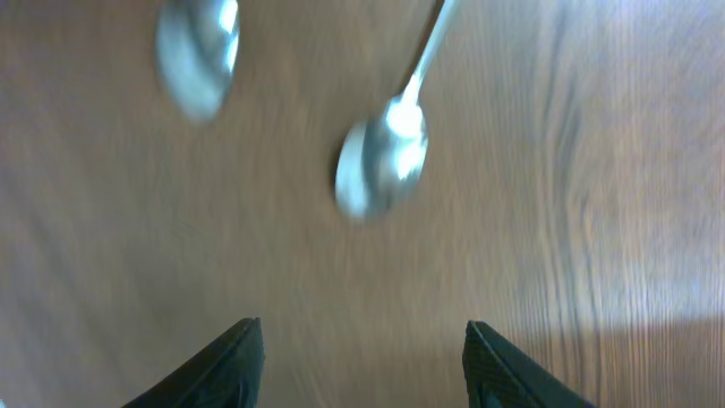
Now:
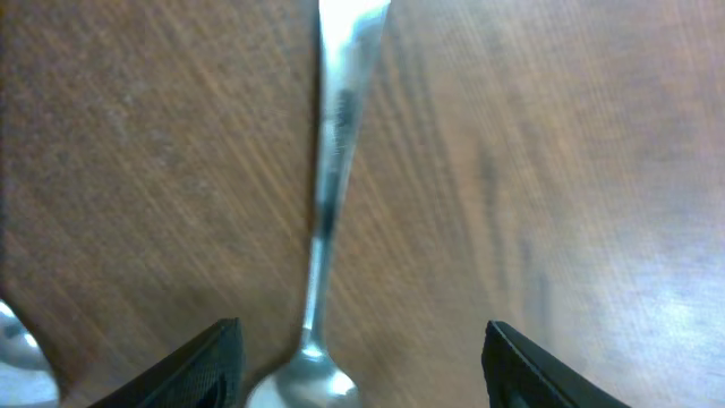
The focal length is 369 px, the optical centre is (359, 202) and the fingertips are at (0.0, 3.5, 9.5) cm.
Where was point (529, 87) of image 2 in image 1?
out of view
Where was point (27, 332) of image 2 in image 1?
[236, 45]
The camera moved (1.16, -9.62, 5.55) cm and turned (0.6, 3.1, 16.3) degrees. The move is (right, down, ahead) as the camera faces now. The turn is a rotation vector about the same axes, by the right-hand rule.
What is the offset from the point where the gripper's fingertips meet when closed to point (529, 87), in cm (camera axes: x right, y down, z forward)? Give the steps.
In image 1: out of view, so can't triangulate
Depth by eye ≈ 11.8 cm
Right of the camera = (x − centre x) × depth ÷ focal length = (529 − 359) × 11.8 ÷ 369 = 5.4 cm
Down from the camera = (y − centre y) × depth ÷ focal length = (87 − 202) × 11.8 ÷ 369 = -3.7 cm
From the fingertips = (right, down, depth) − fingertips = (5.4, -3.7, 11.8) − (0.0, 3.5, 9.5) = (5.4, -7.2, 2.3) cm
Between the fingers? no
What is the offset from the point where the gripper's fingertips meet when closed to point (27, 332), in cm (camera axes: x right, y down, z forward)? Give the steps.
In image 1: (236, 45)
Lens distortion: small
Corrected for the turn = (236, 45) rotated by (-0.6, -3.1, -16.3) degrees = (174, 90)
Parallax in y = 90 − 332 = -242 px
Pixels from centre = 90 − 202 = -112 px
Depth = (focal length × move down − pixels from centre × move ahead) ÷ parallax = (369 × (-9.62) − (-112) × 5.55) ÷ (-242) = (-3549.78 − (-621.6)) ÷ (-242) = -2928.18 ÷ (-242) = 12.1 cm
Right of the camera = (x − centre x) × depth ÷ focal length = (27 − 359) × 12.1 ÷ 369 = -10.9 cm
Down from the camera = (y − centre y) × depth ÷ focal length = (332 − 202) × 12.1 ÷ 369 = 4.3 cm
From the fingertips = (right, down, depth) − fingertips = (-10.9, 4.3, 12.1) − (0.0, 3.5, 9.5) = (-10.9, 0.8, 2.6) cm
Between the fingers? no
